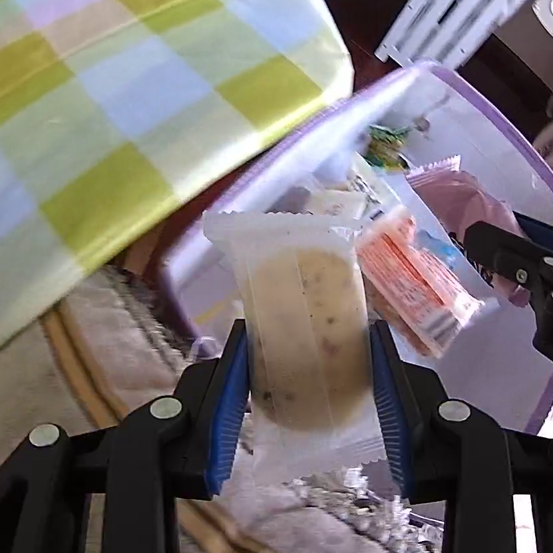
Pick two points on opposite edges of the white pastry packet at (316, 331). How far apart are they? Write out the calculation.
Actual size ~ 3.5 cm
Edges: (249, 346), (367, 321)
Apparent size = sqrt((367 - 249)**2 + (346 - 321)**2) = 121 px
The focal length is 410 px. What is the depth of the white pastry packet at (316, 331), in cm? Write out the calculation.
Depth = focal length * actual size / apparent size = 410 * 3.5 / 121 = 11.9 cm
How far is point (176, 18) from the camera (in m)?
0.224
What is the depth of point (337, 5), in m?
1.307
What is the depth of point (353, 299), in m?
0.120
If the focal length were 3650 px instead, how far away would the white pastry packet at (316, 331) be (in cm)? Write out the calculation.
Depth = focal length * actual size / apparent size = 3650 * 3.5 / 121 = 105.6 cm
